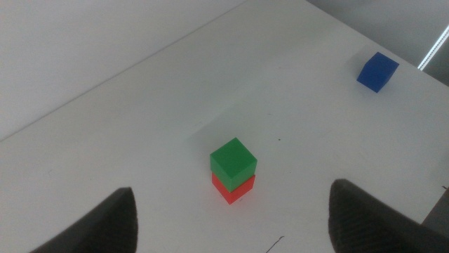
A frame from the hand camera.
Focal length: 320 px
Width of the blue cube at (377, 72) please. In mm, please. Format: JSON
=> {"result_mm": 54}
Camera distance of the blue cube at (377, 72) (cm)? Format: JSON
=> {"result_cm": 62.7}
